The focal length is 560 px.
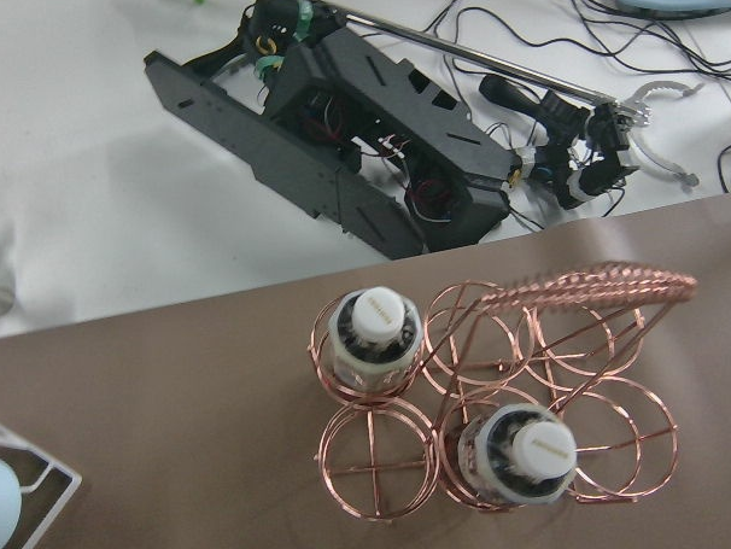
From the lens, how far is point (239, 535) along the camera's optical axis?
0.461 meters

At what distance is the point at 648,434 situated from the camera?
51.7cm

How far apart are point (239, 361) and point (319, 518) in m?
0.158

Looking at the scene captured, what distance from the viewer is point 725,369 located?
0.541m

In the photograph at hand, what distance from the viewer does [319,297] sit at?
1.831 ft

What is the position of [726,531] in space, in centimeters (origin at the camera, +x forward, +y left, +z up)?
(48.2, -31.8, -22.6)

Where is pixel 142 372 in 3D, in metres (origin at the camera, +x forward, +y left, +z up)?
(0.525, 0.207, -0.091)

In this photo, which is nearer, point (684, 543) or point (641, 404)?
point (684, 543)

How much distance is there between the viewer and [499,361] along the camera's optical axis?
0.528m

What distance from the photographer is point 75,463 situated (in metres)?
0.486

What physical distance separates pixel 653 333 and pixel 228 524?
439mm

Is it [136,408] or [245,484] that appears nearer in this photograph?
[245,484]

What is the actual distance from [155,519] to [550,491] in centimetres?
33.0

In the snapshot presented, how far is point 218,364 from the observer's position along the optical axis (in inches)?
20.77

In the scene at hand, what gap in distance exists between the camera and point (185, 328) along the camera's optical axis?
54.5cm

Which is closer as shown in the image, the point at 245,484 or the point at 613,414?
the point at 245,484

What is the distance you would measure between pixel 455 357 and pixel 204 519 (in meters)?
0.260

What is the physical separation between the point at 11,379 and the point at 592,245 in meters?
0.595

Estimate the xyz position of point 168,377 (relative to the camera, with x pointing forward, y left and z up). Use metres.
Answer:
(0.523, 0.183, -0.095)

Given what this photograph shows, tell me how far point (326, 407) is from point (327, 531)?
10.2 cm

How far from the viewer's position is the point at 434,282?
577 mm
